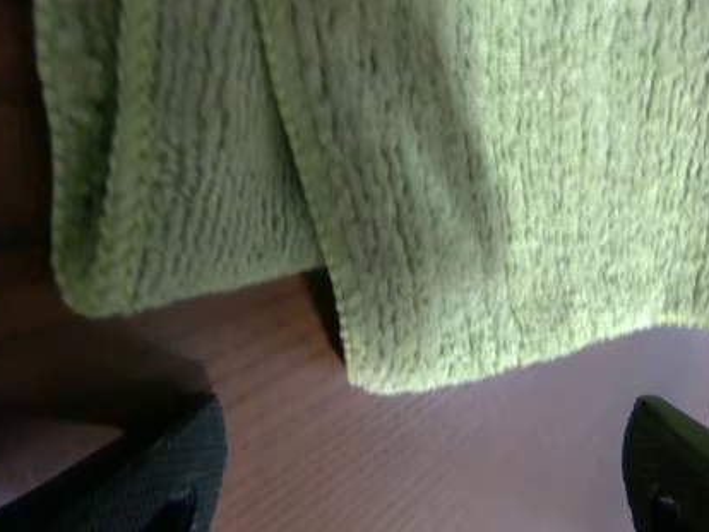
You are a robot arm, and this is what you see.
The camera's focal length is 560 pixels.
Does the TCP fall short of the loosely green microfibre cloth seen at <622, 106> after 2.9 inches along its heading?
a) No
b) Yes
a) No
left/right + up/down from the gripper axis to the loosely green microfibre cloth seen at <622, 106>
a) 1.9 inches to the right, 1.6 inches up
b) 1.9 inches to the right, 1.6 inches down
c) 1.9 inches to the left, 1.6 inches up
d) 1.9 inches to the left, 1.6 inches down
a) 1.9 inches to the right, 1.6 inches up
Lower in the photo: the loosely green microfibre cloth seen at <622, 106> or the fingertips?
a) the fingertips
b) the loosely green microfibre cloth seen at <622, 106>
a) the fingertips
